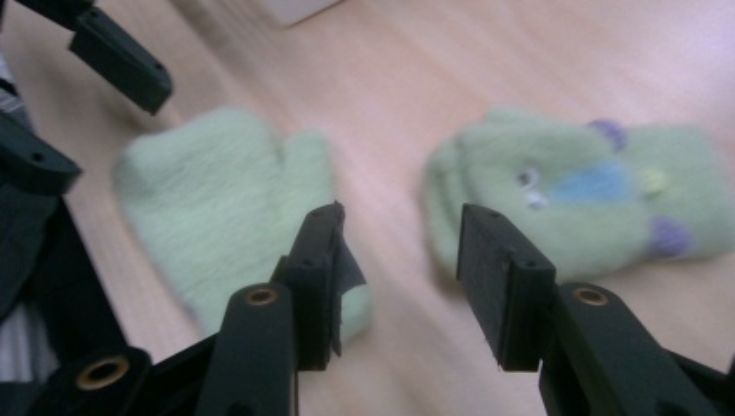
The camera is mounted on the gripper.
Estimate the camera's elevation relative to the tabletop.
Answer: about 14.7 cm
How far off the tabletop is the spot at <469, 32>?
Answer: about 0.0 cm
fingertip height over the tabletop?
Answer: about 4.2 cm
